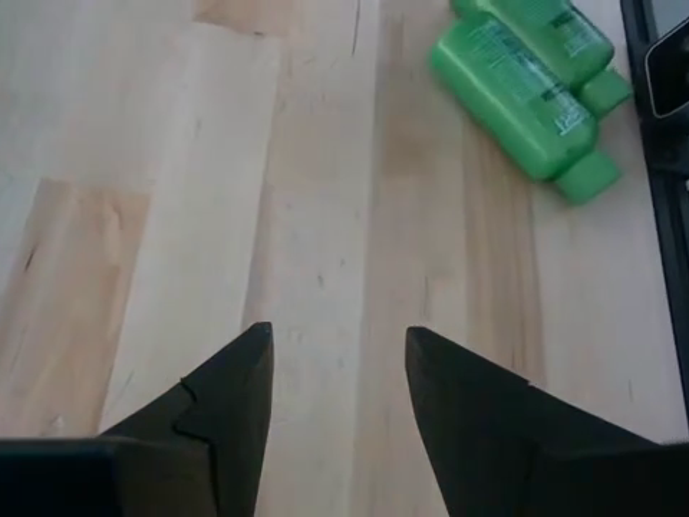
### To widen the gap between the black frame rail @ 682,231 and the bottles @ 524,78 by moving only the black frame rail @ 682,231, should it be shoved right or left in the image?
Right

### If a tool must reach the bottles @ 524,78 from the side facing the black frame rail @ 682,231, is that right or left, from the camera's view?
Right

